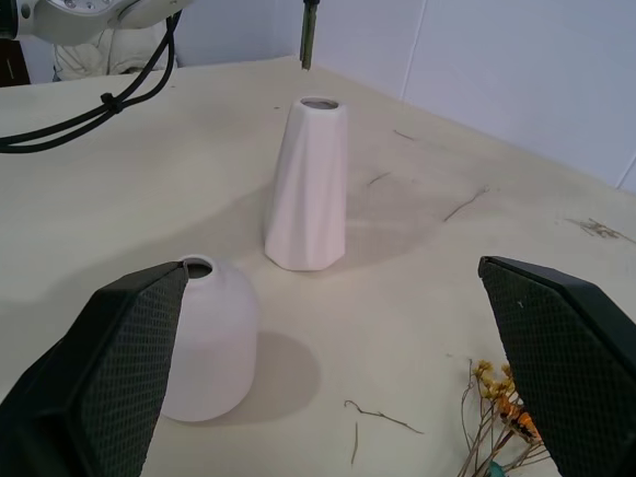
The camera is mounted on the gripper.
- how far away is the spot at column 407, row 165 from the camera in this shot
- ~59.5cm
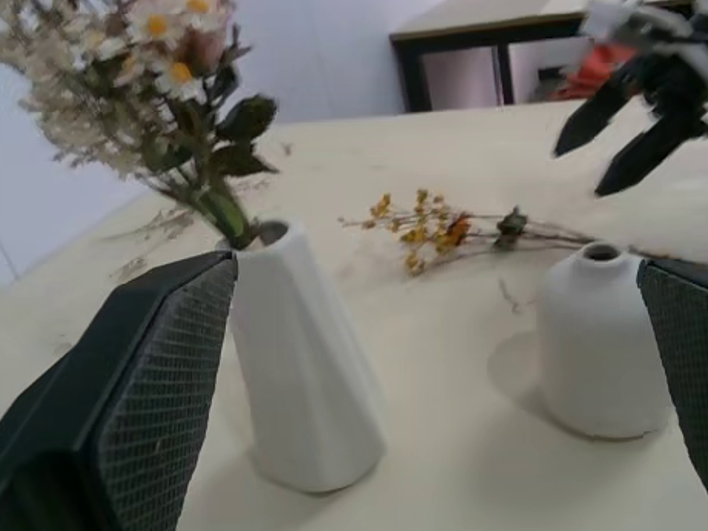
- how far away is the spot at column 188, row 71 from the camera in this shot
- ~24.1cm
